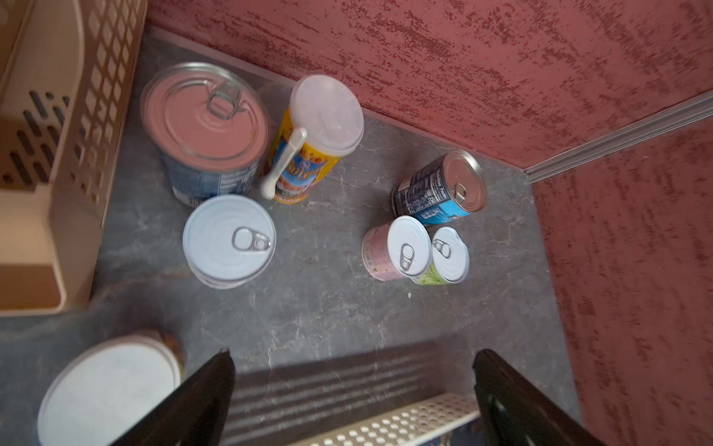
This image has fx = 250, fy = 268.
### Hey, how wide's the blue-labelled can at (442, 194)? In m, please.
0.078 m

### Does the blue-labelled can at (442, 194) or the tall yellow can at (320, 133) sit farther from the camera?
the blue-labelled can

